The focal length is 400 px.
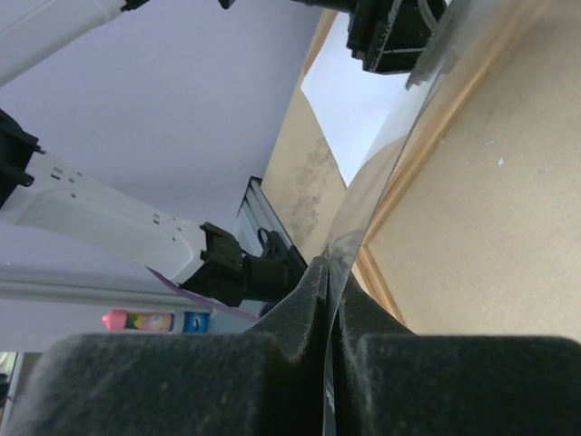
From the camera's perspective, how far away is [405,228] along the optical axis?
14.79 inches

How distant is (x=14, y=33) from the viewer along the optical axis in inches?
11.47

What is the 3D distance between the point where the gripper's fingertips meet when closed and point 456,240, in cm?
20.8

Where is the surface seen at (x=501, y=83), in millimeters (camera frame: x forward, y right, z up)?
(301, 170, 109)

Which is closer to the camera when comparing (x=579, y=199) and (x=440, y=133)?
(x=579, y=199)

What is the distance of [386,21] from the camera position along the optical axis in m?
0.28

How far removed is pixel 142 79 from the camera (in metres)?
0.67

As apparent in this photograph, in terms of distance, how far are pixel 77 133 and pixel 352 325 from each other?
28.44 inches

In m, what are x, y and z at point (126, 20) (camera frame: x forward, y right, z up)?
(0.624, -0.245, 0.298)

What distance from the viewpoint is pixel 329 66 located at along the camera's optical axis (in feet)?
1.91

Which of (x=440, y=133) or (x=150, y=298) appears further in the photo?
(x=150, y=298)

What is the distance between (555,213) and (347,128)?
0.988ft

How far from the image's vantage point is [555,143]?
0.826ft

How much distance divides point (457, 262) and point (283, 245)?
33.3 cm

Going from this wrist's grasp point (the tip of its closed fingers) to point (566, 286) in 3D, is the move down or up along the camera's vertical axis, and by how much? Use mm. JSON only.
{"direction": "down", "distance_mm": 25}

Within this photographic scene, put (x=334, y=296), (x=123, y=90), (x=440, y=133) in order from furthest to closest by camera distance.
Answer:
1. (x=123, y=90)
2. (x=440, y=133)
3. (x=334, y=296)

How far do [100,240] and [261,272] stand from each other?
19.9cm

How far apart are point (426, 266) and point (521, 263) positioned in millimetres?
92

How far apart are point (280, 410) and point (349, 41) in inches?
12.58

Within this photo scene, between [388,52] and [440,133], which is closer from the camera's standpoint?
[388,52]

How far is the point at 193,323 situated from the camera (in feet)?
2.87

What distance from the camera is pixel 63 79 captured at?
64.3 cm

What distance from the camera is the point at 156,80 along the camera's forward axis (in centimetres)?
67.7

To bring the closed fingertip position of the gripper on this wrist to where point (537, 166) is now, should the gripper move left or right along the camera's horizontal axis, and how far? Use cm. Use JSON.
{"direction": "right", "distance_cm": 15.9}

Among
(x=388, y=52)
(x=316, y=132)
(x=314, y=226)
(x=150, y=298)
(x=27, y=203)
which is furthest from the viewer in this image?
(x=150, y=298)

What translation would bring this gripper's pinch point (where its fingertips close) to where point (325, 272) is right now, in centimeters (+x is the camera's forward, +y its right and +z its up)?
(-2.6, -0.4, 0.1)

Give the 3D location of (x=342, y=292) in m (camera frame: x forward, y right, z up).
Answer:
(0.103, 0.014, -0.020)
